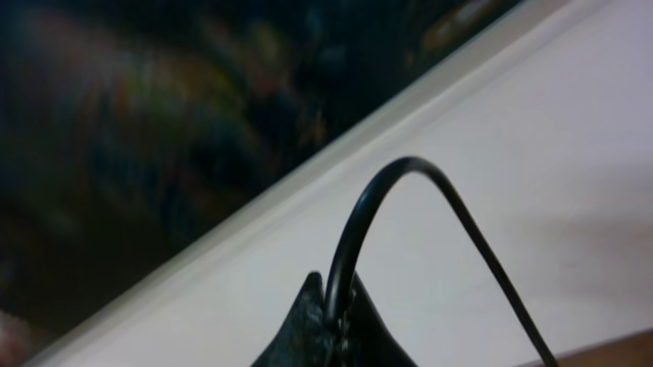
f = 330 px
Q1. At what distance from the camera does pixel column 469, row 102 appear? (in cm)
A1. about 29.7 centimeters

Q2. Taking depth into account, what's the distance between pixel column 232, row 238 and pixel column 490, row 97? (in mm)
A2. about 325 millimeters

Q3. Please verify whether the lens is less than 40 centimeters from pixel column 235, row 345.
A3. no

